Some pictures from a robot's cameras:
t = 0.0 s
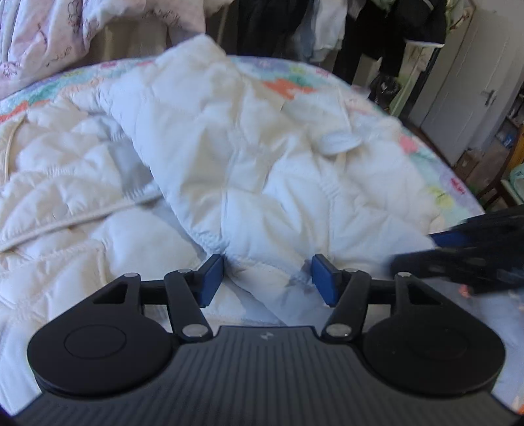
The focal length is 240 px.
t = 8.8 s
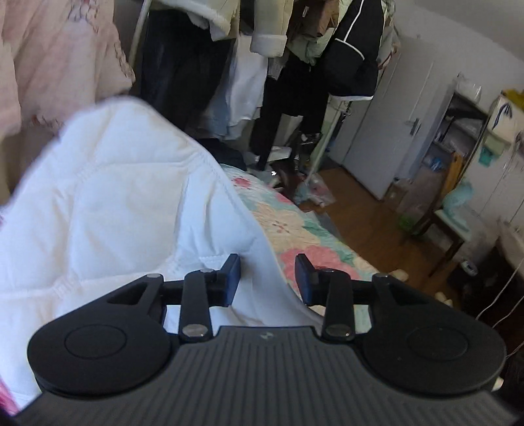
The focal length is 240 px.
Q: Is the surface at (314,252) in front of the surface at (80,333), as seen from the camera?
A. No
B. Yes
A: A
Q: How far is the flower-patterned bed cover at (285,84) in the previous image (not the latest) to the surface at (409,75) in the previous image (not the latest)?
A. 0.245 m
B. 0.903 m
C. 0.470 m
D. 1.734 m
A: D
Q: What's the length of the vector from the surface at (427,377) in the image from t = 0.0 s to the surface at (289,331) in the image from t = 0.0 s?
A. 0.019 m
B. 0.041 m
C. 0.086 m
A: B
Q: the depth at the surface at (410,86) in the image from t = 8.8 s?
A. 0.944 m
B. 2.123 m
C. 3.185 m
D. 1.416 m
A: B
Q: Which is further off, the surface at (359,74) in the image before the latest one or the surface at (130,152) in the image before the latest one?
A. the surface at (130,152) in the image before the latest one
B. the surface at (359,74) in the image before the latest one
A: B
